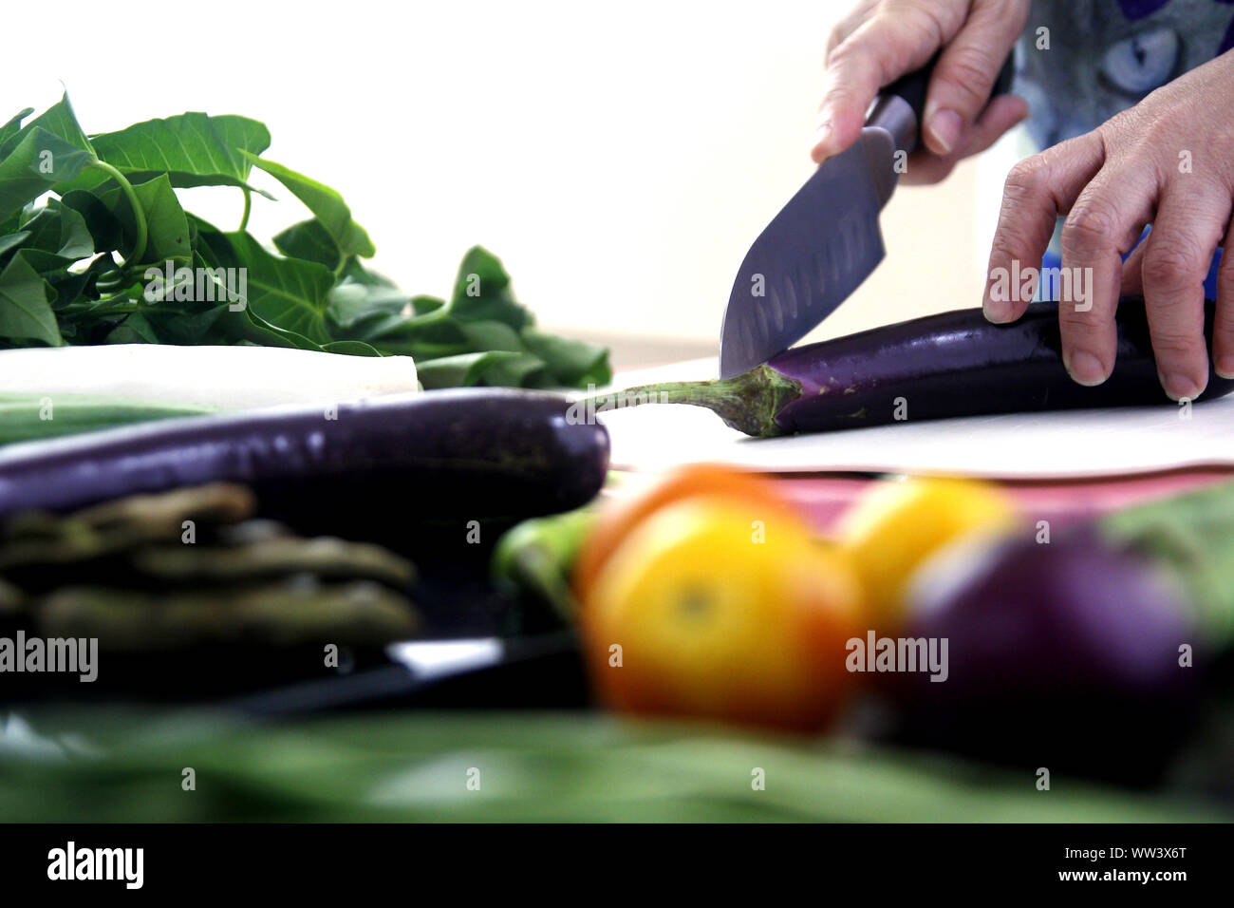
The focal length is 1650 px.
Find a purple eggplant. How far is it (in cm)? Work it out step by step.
Position in the image: (1056, 660)
Endpoints: (902, 633), (1198, 670)
Apparent span = √((1198 − 902)² + (670 − 633)²) = 298 px
True span ≈ 7.1 cm
Depth = focal length × true span / apparent span = 1650 × 7.1 / 298 = 39.3 cm
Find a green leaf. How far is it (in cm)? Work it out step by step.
Position in the image: (181, 150)
Endpoints: (65, 189), (268, 144)
Apparent span = √((268 − 65)² + (189 − 144)²) = 208 px
True span ≈ 9.6 cm
Depth = focal length × true span / apparent span = 1650 × 9.6 / 208 = 76.2 cm
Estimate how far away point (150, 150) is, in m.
0.77
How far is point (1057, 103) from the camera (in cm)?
104.9
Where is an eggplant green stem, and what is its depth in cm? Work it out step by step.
Position in the image: (719, 398)
Endpoints: (584, 398), (796, 398)
Apparent span = 796 − 584 = 212 px
True span ≈ 9.9 cm
Depth = focal length × true span / apparent span = 1650 × 9.9 / 212 = 77.1 cm
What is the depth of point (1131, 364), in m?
0.77
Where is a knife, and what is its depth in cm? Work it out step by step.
Position in the image: (826, 234)
Endpoints: (722, 377), (1008, 56)
Apparent span = √((1008 − 722)² + (377 − 56)²) = 430 px
True span ≈ 21.0 cm
Depth = focal length × true span / apparent span = 1650 × 21.0 / 430 = 80.6 cm
